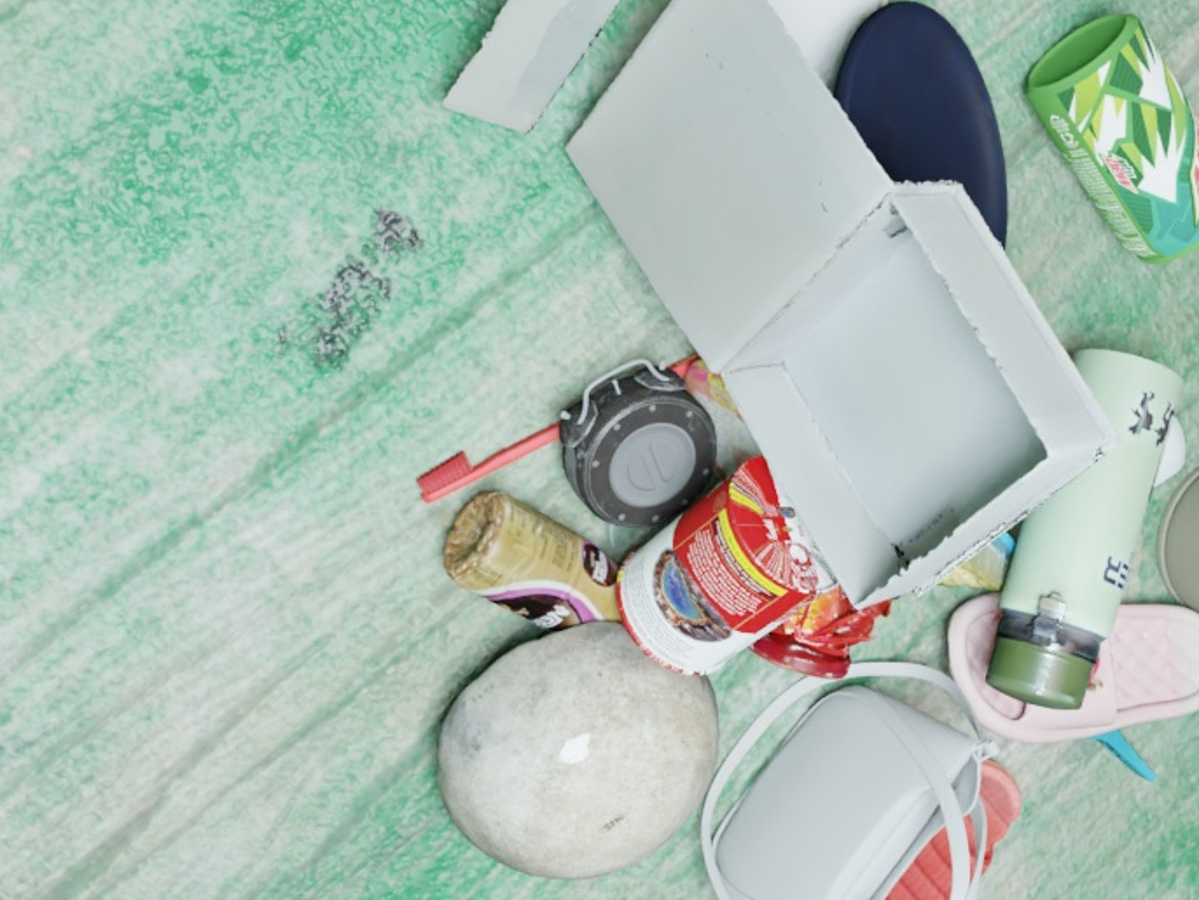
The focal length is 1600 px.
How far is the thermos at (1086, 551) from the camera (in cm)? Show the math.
Edges: (1147, 358), (1038, 706)
Real size across the line of sight ≈ 23.8 cm
Size in the image = √((1147 − 1038)² + (706 − 358)²) = 365 px
Depth = focal length × real size ÷ size in the image = 1600 × 23.8 ÷ 365 = 104.3 cm
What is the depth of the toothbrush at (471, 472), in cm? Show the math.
Edges: (421, 492), (695, 354)
Real size across the line of sight ≈ 18.3 cm
Size in the image = √((695 − 421)² + (492 − 354)²) = 307 px
Depth = focal length × real size ÷ size in the image = 1600 × 18.3 ÷ 307 = 95.4 cm
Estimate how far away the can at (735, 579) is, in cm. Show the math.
Edges: (637, 645), (795, 515)
Real size across the line of sight ≈ 11.8 cm
Size in the image = √((795 − 637)² + (645 − 515)²) = 205 px
Depth = focal length × real size ÷ size in the image = 1600 × 11.8 ÷ 205 = 92.1 cm
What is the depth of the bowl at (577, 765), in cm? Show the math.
Edges: (436, 750), (718, 750)
Real size across the line of sight ≈ 16.8 cm
Size in the image = 718 − 436 = 282 px
Depth = focal length × real size ÷ size in the image = 1600 × 16.8 ÷ 282 = 95.3 cm
